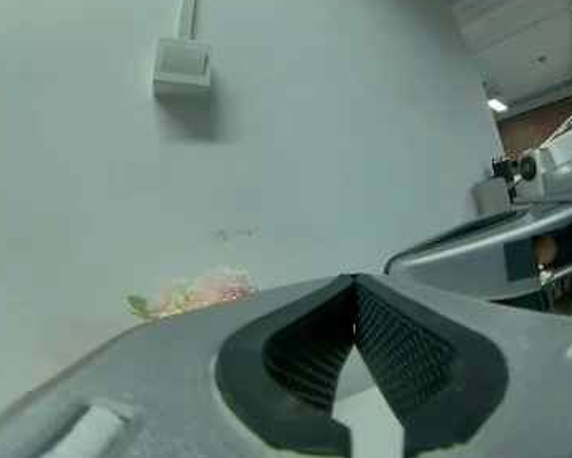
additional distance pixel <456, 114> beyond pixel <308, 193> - 31 cm
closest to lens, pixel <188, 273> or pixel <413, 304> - pixel <413, 304>
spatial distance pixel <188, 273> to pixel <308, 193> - 23 cm
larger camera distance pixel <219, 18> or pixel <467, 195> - pixel <467, 195>
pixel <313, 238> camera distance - 44 cm
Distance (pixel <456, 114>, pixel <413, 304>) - 105 cm
